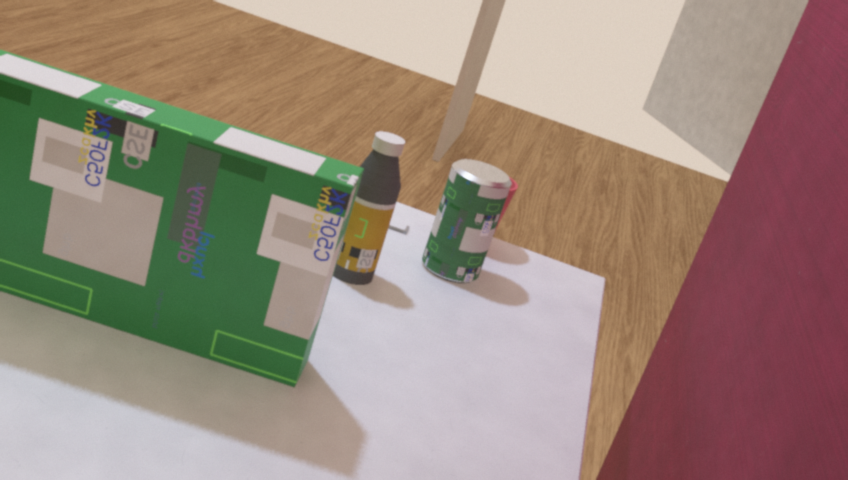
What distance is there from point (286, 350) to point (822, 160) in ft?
1.48

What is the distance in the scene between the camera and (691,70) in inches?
239.54

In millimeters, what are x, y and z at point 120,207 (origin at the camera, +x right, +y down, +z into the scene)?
(-234, -25, 778)

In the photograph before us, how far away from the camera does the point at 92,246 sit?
2.600ft

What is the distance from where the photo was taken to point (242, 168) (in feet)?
2.47

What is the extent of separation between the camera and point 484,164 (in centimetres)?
109.4

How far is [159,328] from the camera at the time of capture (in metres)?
0.81

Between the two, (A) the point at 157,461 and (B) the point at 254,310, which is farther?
(B) the point at 254,310

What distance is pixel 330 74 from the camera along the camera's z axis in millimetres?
5057

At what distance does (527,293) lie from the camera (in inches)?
44.29

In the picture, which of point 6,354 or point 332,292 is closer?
point 6,354

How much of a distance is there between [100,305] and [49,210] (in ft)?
0.28

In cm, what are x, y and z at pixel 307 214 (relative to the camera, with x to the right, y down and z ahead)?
(-8.8, -1.9, 76.1)

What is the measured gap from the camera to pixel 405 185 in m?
3.92

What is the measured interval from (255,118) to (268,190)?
343.4 centimetres

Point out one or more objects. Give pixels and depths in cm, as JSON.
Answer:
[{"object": "bottle", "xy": [371, 211], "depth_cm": 98.6}]

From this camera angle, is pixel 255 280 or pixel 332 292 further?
pixel 332 292

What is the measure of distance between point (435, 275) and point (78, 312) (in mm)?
404
